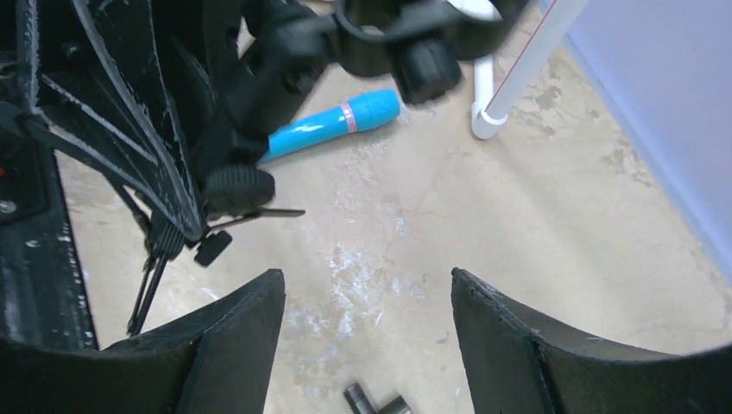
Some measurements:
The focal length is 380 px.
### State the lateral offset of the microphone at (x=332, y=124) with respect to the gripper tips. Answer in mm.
left: 46

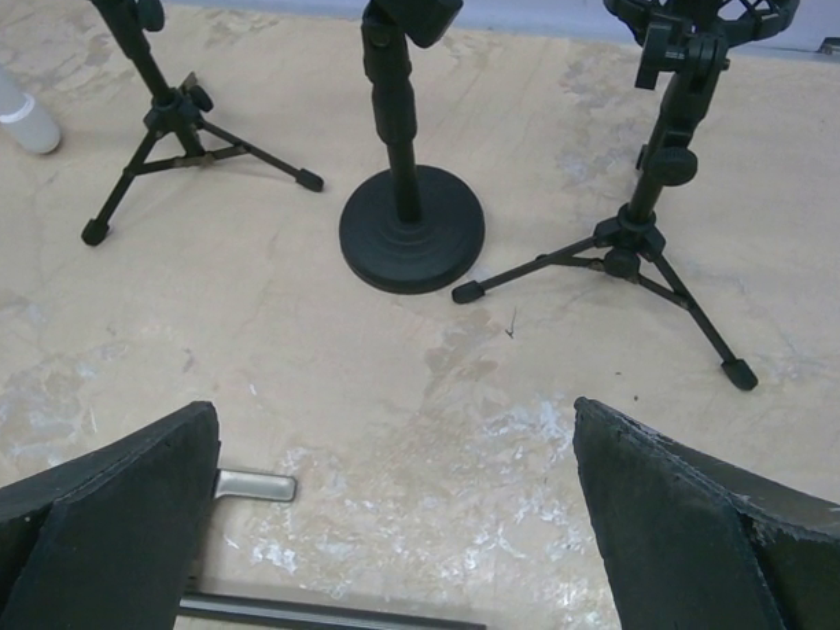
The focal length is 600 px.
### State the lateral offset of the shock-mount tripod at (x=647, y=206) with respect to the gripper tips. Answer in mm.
right: 144

